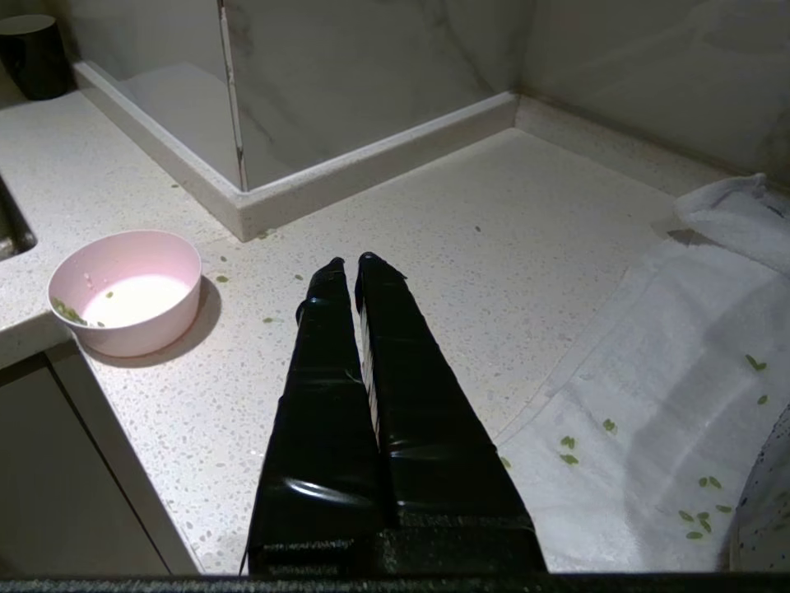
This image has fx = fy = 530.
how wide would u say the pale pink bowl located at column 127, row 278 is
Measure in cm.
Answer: Approximately 12.2 cm.
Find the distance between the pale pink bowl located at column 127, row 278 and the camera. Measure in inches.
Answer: 18.9 in from the camera.
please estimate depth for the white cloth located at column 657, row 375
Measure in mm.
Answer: Around 389 mm.
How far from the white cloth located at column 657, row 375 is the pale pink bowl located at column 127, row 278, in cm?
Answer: Roughly 43.9 cm in a straight line.
